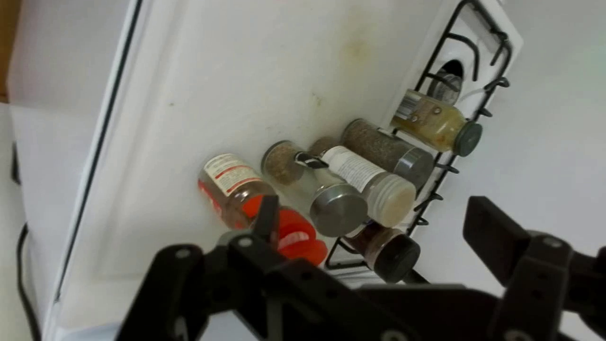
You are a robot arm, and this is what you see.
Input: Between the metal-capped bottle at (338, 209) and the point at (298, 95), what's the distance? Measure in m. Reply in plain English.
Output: As the crow flies, the metal-capped bottle at (338, 209) to the point at (298, 95) is 0.111m.
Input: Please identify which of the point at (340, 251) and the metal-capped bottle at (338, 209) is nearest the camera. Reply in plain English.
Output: Comparing the point at (340, 251) with the metal-capped bottle at (338, 209), the nearer to the camera is the metal-capped bottle at (338, 209).
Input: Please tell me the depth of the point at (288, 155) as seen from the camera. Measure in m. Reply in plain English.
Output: The depth of the point at (288, 155) is 0.300m.
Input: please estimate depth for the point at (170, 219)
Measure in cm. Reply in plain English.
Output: Looking through the camera, the point at (170, 219) is about 28.9cm away.
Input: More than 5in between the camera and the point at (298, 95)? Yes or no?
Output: Yes.
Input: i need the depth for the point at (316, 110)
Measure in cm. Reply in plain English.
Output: Looking through the camera, the point at (316, 110) is about 32.8cm away.
